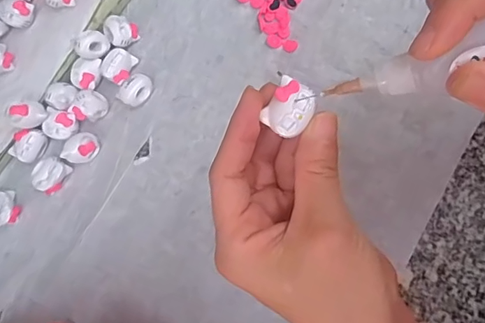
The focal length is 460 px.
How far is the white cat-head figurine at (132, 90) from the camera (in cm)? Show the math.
Edges: (146, 75), (124, 104)
Actual size ≈ 2.8 cm
Size in pixels = sqrt((146 - 124)^2 + (104 - 75)^2) = 36 px
Depth = focal length * actual size / size in pixels = 460 * 2.8 / 36 = 35.8 cm
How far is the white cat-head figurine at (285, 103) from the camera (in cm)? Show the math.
Edges: (303, 85), (275, 134)
Actual size ≈ 2.6 cm
Size in pixels = sqrt((303 - 275)^2 + (134 - 85)^2) = 56 px
Depth = focal length * actual size / size in pixels = 460 * 2.6 / 56 = 21.4 cm
